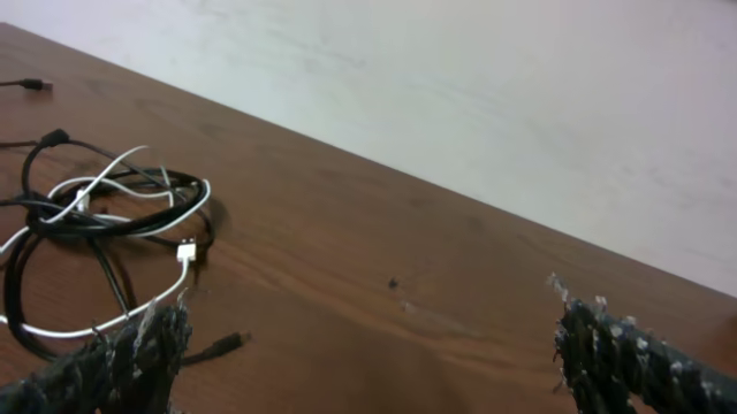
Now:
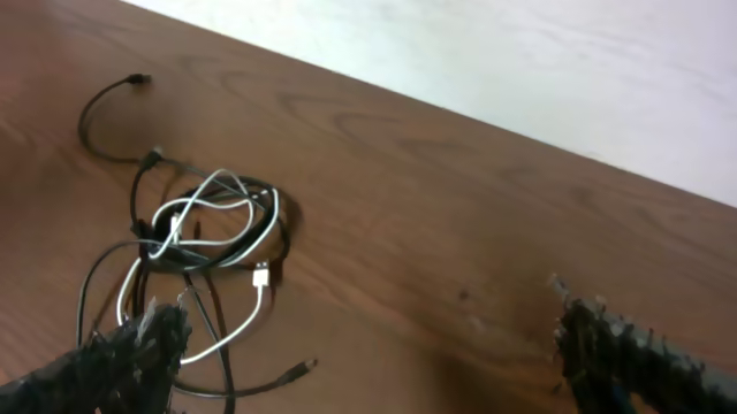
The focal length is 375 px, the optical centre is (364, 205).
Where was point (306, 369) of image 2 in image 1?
[239, 343]
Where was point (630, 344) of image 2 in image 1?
on the gripper
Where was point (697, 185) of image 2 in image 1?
[552, 221]
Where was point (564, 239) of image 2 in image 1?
[468, 249]
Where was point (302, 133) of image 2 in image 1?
[224, 154]
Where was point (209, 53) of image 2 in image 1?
[123, 83]
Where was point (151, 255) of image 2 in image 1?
[44, 220]
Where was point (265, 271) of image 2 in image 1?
[192, 246]
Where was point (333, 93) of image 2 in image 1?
[254, 131]
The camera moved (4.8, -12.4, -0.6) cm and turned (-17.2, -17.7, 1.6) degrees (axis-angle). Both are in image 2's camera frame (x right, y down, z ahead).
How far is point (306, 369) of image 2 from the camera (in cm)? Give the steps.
Same point in image 1: (239, 343)
Lens distortion: small
With the camera's turn undone = (239, 343) rotated by (17.2, 17.7, -1.6) degrees = (366, 222)
Parallax in y = 222 - 369 = -147 px
Pixels from centre = 222 - 205 = 17 px
Depth = (focal length × move down - pixels from centre × move ahead) / parallax = (375 × (-12.4) - 17 × (-0.6)) / (-147) = (-4650 - (-10.2)) / (-147) = -4639.8 / (-147) = 31.6 cm
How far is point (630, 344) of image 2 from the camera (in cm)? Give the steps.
Same point in image 1: it moves with the camera, so can't triangulate
Estimated depth ≈ 7.0 cm
